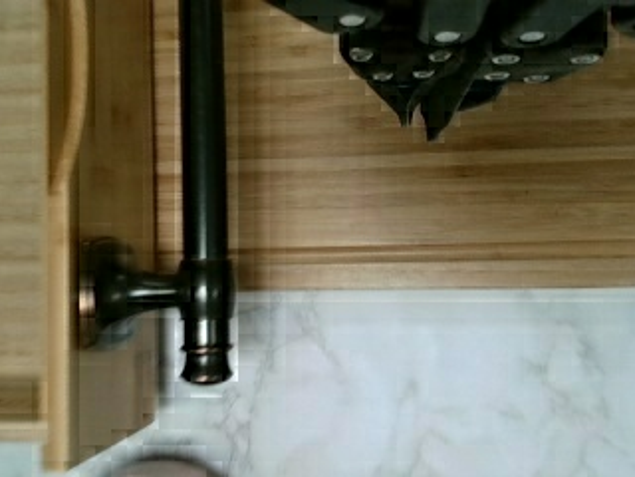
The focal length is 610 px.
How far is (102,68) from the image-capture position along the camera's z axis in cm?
30.4

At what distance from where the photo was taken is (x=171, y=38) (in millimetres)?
367

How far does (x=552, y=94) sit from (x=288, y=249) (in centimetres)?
16.9

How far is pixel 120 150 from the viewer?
1.045ft

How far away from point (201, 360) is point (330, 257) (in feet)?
0.34

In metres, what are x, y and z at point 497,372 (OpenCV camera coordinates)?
(0.101, 0.075, 0.347)

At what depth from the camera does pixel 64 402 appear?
25.7 cm

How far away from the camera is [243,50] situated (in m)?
0.36

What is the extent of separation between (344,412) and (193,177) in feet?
0.54

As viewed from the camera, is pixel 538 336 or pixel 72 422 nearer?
pixel 72 422

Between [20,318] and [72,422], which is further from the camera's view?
[20,318]

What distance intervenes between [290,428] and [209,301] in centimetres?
12.2

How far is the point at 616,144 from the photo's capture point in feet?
1.09

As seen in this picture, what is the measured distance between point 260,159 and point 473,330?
157 millimetres

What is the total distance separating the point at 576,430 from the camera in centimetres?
34.0

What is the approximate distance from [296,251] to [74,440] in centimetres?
15.3

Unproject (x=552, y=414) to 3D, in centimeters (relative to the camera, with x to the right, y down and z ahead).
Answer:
(12.9, 9.7, 34.2)

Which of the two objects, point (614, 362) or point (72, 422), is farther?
point (614, 362)

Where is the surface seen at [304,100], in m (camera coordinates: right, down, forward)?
(-0.008, -0.081, 0.359)

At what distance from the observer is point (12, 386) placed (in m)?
0.35

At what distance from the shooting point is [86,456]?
27.1 cm
